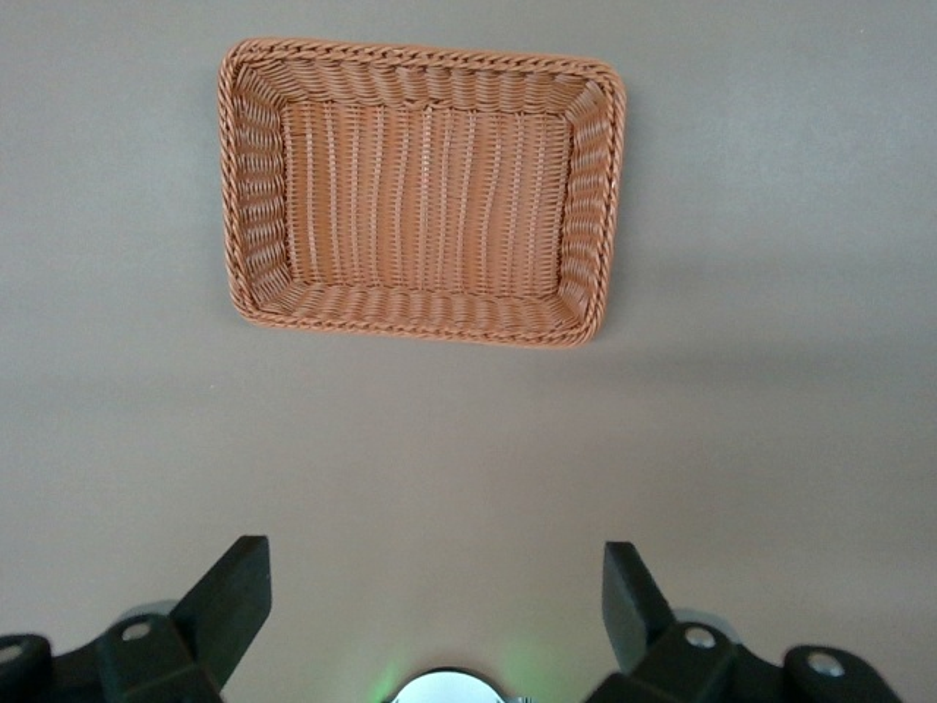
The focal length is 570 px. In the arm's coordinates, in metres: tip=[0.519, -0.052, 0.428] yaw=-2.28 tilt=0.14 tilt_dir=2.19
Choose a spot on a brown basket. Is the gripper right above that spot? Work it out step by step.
Brown basket: at (417, 191)
Going straight down, the gripper lands at: (475, 337)
Gap right in the image ≈ -0.055 m
Gap up in the image ≈ 0.135 m
Image right, in the arm's axes = (cos(yaw), sin(yaw)) = (cos(-2.28), sin(-2.28)) = (-0.651, -0.759)
Image up, in the arm's axes = (-sin(yaw), cos(yaw)) = (0.759, -0.651)
Move = gap right · image right + gap up · image up = -0.055 · (-0.651, -0.759) + 0.135 · (0.759, -0.651) = (0.138, -0.046) m
Goal = tip + move = (0.519, -0.052) + (0.138, -0.046) = (0.657, -0.098) m
Length of the move = √(0.138² + (-0.046)²) = 0.145 m
Lined up (within 0.02 m)? 0.145 ≥ 0.02, so no
